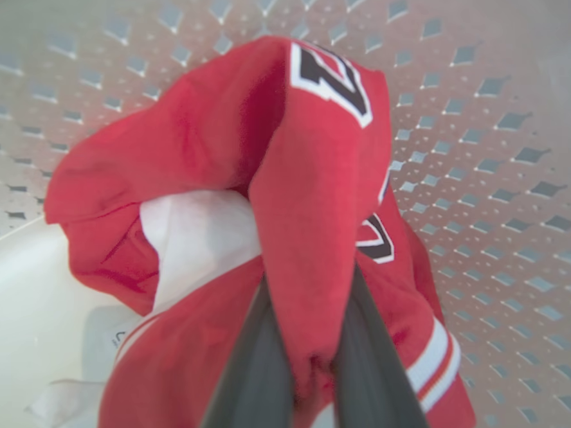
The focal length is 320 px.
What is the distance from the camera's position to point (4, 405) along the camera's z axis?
163mm

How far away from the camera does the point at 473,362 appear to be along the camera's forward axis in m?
0.14

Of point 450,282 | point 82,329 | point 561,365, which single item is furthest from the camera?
point 82,329

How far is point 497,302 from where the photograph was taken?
123mm

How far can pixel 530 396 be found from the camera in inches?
4.65

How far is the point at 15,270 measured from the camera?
164 millimetres

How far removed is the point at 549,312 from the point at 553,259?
0.02 metres

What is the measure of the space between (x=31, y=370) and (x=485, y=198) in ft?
0.74

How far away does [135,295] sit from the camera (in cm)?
15.6

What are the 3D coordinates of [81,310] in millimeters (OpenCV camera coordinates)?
(-103, 49, 170)

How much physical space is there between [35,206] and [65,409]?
0.322 ft

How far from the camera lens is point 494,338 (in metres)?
0.13

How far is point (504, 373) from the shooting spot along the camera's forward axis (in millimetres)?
129

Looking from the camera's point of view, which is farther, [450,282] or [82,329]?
[82,329]

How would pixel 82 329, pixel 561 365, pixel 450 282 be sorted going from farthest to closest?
pixel 82 329 > pixel 450 282 > pixel 561 365

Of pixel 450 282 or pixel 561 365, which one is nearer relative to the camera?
pixel 561 365

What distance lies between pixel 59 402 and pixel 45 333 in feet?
0.11

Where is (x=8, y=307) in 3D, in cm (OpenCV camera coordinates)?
(-13.6, 4.6, 16.5)

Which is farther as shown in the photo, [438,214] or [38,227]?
[38,227]

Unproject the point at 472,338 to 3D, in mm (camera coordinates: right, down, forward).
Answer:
(90, 60, 142)

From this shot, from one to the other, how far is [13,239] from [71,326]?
0.05m

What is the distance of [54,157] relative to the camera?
0.415 feet

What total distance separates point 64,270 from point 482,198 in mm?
196
